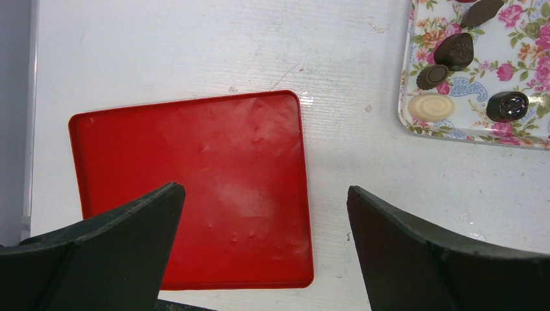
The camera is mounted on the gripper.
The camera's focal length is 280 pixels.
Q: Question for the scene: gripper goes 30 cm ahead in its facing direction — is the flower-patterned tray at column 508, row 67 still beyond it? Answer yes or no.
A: no
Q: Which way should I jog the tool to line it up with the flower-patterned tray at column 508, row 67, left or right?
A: right
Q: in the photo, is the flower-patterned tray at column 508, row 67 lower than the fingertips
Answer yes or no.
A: no
